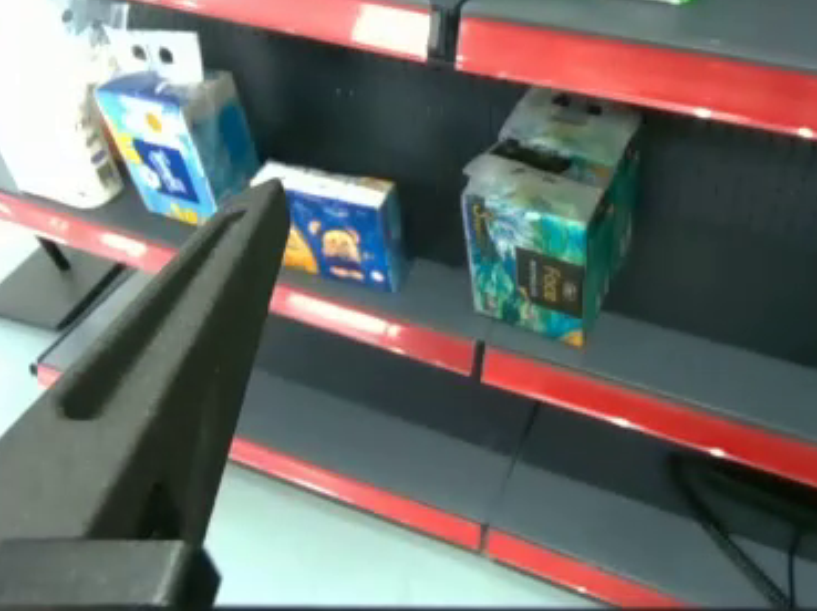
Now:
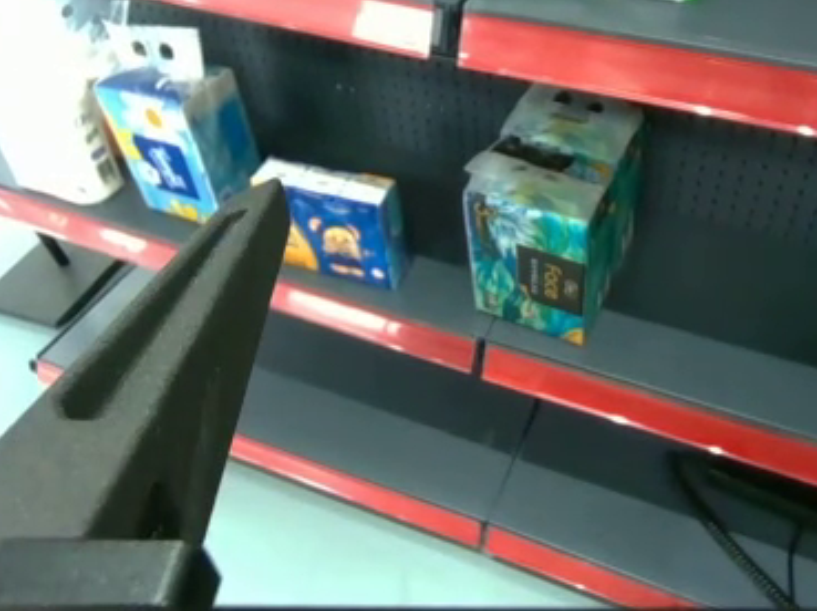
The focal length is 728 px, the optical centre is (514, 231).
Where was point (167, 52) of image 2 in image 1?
[166, 56]
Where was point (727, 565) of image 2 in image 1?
[727, 567]
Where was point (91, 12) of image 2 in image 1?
[91, 16]
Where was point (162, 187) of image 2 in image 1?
[162, 190]
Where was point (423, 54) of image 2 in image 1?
[422, 57]
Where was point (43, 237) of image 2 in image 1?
[43, 242]
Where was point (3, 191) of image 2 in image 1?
[4, 195]
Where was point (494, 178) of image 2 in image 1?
[493, 180]
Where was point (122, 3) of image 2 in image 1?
[122, 7]
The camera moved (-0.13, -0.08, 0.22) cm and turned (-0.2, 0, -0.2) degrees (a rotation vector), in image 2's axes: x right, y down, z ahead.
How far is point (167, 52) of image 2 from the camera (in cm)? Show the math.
In image 1: (166, 56)
Lens distortion: small
Without the rotation = (166, 56) rotated by (0.2, 0, 0.2) degrees = (166, 52)
Parallax in x = 166 − 167 = -1 px, too small to triangulate
Depth ≈ 79.6 cm
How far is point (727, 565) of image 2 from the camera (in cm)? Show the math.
In image 1: (727, 567)
Lens distortion: small
Without the rotation = (727, 567) rotated by (0.2, 0, 0.2) degrees = (725, 565)
Parallax in x = 725 − 727 = -2 px, too small to triangulate
Depth ≈ 96.4 cm
